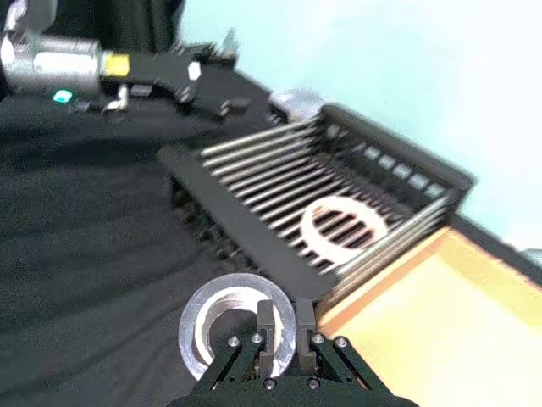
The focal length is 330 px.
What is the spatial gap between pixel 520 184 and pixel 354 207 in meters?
0.20

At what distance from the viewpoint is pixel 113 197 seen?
1.307 feet

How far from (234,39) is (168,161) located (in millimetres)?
592

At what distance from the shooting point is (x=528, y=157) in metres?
0.38

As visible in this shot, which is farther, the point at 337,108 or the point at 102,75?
the point at 337,108

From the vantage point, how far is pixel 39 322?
0.27 meters

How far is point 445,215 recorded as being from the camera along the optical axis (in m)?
0.36

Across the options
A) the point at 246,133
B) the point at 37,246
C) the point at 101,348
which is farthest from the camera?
the point at 246,133

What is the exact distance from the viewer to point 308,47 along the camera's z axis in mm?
601

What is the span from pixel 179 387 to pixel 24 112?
52.6 centimetres

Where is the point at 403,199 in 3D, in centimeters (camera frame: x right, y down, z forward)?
(16.3, -1.1, 41.5)

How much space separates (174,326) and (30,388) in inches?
4.06

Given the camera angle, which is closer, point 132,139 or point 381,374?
point 381,374

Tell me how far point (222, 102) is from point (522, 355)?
0.38m

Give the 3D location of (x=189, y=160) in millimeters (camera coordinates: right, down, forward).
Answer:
(-81, -46, 322)

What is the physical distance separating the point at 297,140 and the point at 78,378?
350mm

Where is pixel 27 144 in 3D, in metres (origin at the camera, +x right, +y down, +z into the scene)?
(-0.346, -0.090, 0.465)

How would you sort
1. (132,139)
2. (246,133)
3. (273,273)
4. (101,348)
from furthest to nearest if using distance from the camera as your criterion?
(246,133) → (132,139) → (101,348) → (273,273)

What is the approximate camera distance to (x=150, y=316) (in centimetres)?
28.6

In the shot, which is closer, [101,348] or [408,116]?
[101,348]

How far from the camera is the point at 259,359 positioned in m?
0.15

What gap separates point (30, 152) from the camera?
17.76 inches

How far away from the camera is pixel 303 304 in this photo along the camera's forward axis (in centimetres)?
17.0
